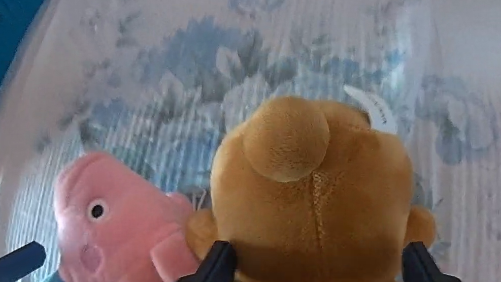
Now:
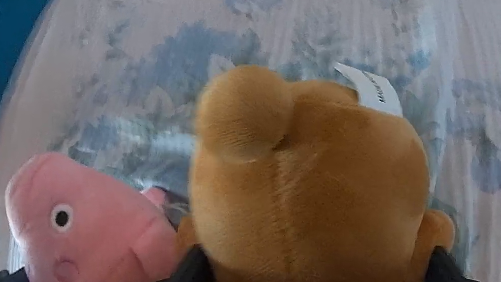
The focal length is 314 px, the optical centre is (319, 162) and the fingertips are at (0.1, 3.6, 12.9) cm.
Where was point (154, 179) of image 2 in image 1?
[162, 160]
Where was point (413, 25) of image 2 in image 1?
[392, 29]
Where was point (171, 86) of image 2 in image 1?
[182, 72]
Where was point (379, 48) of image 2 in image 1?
[362, 48]
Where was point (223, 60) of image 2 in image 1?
[229, 51]
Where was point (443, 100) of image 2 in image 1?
[414, 91]
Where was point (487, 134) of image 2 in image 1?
[449, 118]
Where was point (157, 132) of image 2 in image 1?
[168, 117]
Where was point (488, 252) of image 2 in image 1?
[451, 211]
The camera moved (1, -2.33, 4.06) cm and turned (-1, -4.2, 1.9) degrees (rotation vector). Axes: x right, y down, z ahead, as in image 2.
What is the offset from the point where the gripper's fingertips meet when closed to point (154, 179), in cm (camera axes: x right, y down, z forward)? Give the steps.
Same point in image 1: (162, 160)
Lens distortion: too large to triangulate
Depth ≈ 20.2 cm
Right of the camera ≈ -11.8 cm
Down from the camera ≈ 1.2 cm
Offset = (right, down, depth) − fingertips = (-11.8, 1.2, 20.2) − (0.1, 3.6, 12.9) = (-11.9, -2.4, 7.3) cm
Would closing now pinch that exact spot? no
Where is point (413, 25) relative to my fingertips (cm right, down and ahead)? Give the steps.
Same point in image 1: (392, 29)
Lens distortion: too large to triangulate
Depth ≈ 21.4 cm
Right of the camera ≈ 7.2 cm
Down from the camera ≈ -10.4 cm
Offset = (right, down, depth) − fingertips = (7.2, -10.4, 21.4) − (0.1, 3.6, 12.9) = (7.1, -14.0, 8.5) cm
Would closing now pinch that exact spot? no
